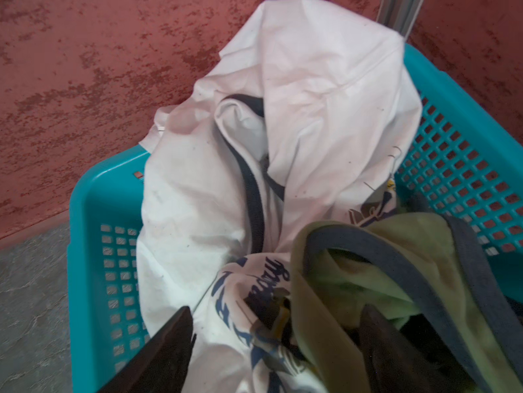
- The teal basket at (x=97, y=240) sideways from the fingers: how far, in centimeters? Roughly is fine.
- left by 15 cm
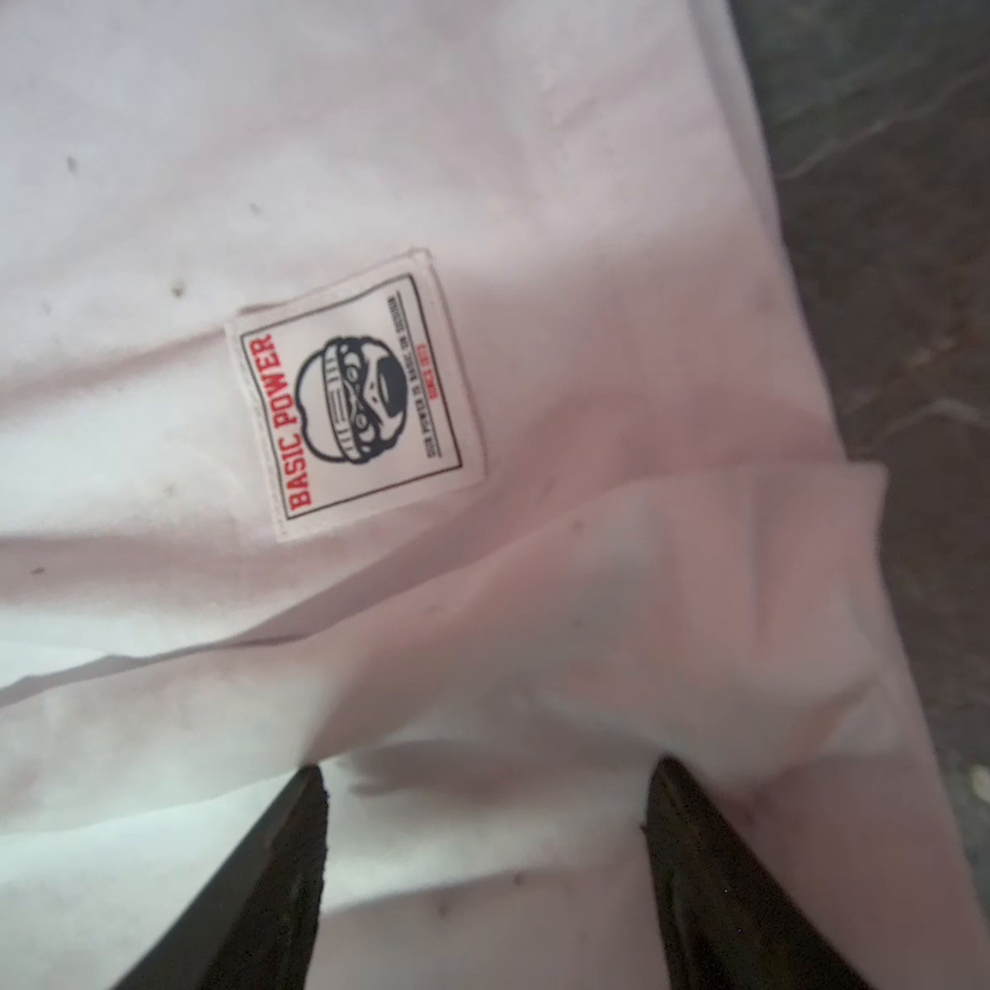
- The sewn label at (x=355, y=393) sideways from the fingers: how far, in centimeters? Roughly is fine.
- left by 2 cm
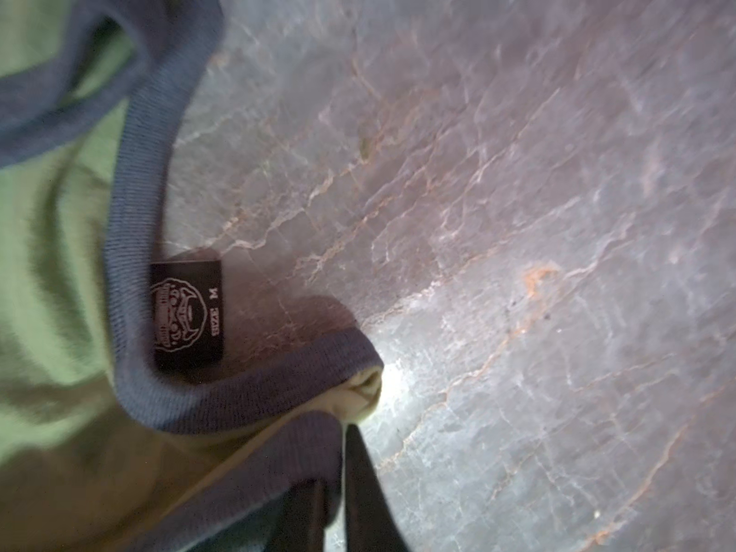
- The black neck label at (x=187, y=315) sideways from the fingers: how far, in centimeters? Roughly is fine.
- left by 6 cm
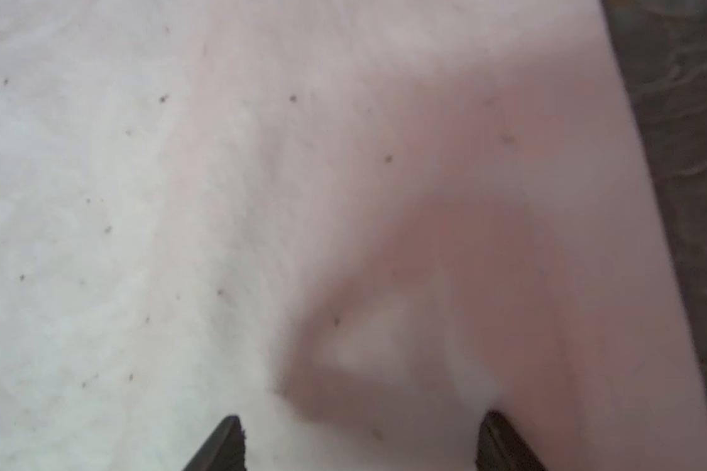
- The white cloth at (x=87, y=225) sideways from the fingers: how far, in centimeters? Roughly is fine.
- left by 8 cm
